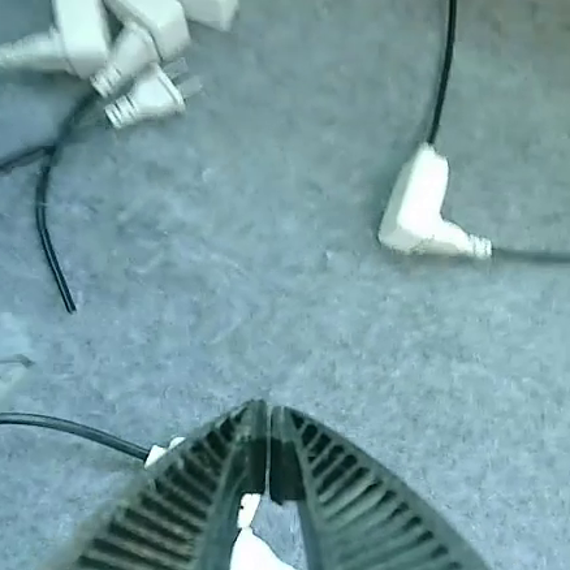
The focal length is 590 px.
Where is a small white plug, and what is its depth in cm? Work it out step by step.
Pixel: (154, 98)
Opposite edges: (105, 107), (198, 81)
Size in pixels = √((198 - 105)² + (107 - 81)²) = 97 px
Physical size ≈ 5.0 cm
Distance from the camera = focal length × physical size / size in pixels = 590 × 5.0 / 97 = 30.4 cm
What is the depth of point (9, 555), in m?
0.27
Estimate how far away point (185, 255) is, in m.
0.30
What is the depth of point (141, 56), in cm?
29.8
